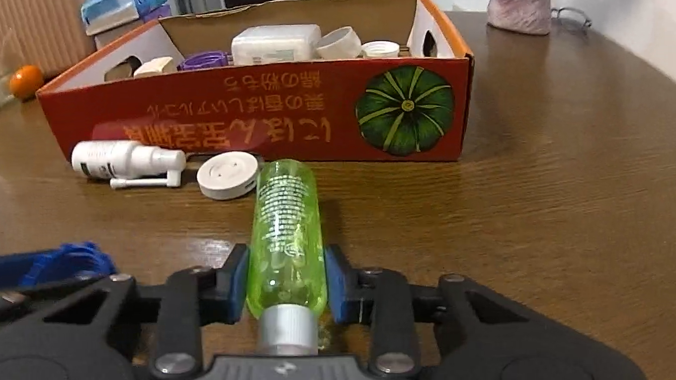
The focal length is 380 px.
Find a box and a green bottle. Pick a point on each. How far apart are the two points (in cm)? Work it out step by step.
Box: pixel (404, 107), depth ≈ 20.8 cm
Green bottle: pixel (286, 289), depth ≈ 11.5 cm
Difference in the image plane ≈ 9.9 cm
Depth difference = 20.8 − 11.5 = 9.3 cm
Distance = √(difference in the image plane² + depth difference²) = √(9.9² + 9.3²) = 13.6 cm
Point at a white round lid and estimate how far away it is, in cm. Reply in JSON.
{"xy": [228, 175], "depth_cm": 23.2}
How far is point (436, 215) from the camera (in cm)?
19.1
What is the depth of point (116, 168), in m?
0.246
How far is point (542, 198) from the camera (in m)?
0.185
